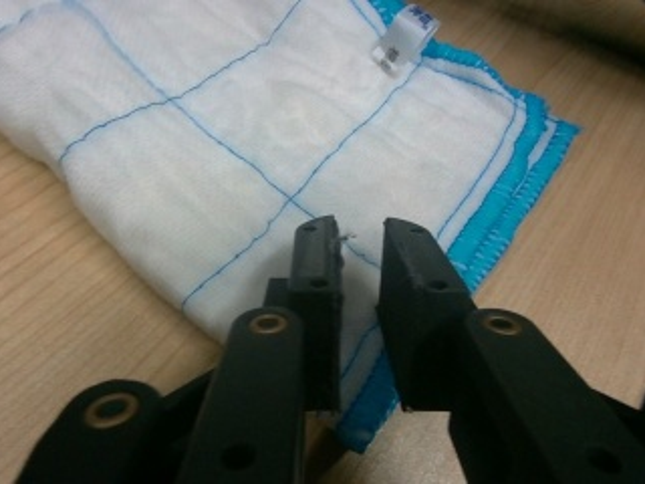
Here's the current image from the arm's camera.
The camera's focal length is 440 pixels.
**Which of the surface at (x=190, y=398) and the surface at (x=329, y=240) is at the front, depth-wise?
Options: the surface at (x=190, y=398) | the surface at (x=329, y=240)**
the surface at (x=190, y=398)

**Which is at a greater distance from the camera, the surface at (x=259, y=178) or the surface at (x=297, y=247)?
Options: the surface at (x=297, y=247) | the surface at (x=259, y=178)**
the surface at (x=259, y=178)

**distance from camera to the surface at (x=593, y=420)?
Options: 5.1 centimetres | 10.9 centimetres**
5.1 centimetres

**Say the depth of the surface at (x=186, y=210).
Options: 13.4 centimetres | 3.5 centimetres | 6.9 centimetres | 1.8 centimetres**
13.4 centimetres

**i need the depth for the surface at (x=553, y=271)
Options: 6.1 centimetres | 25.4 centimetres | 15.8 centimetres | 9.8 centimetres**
15.8 centimetres

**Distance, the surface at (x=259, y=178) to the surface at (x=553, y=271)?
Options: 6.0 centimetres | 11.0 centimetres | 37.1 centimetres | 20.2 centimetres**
11.0 centimetres

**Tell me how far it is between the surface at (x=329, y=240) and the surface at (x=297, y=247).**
0.7 centimetres

